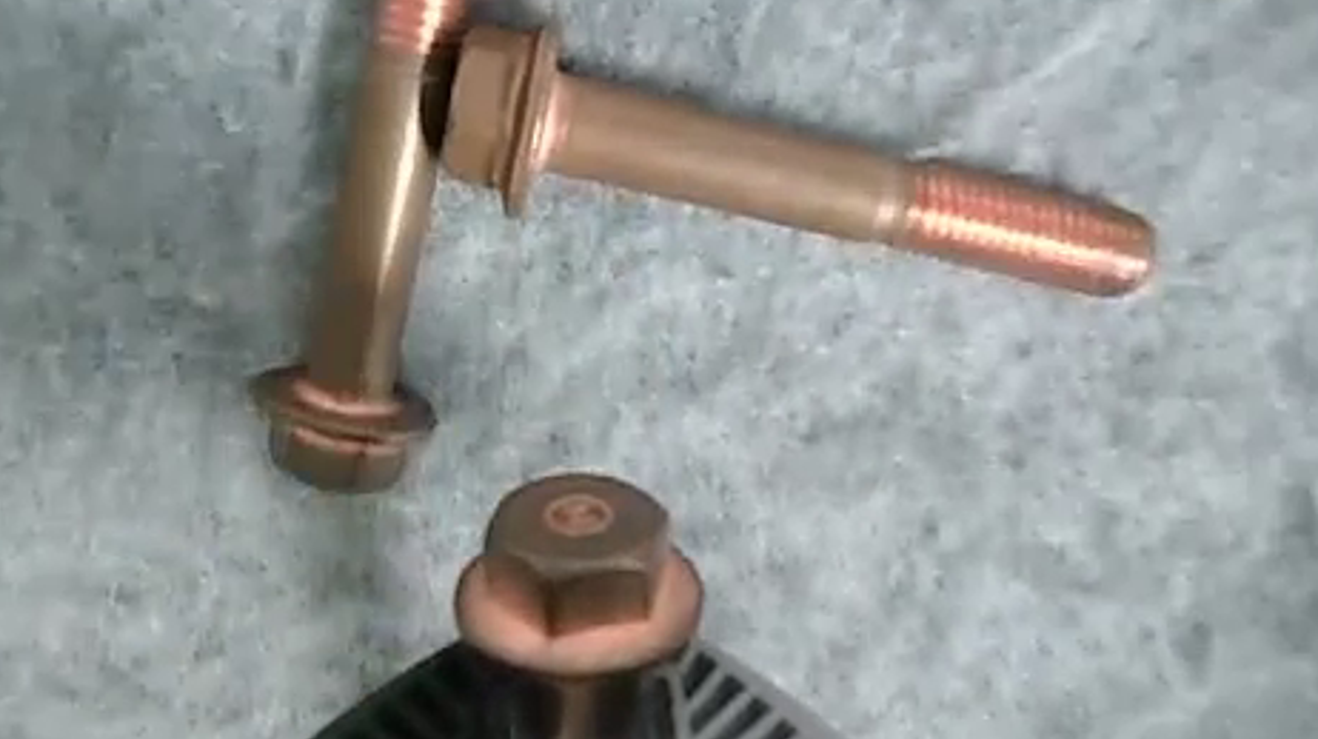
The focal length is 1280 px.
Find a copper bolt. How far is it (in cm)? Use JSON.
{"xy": [529, 121], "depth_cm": 12.6}
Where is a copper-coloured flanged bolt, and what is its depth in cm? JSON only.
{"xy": [580, 594], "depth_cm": 11.1}
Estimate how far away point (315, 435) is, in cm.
13.9
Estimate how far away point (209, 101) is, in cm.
13.9
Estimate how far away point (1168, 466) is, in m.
0.150
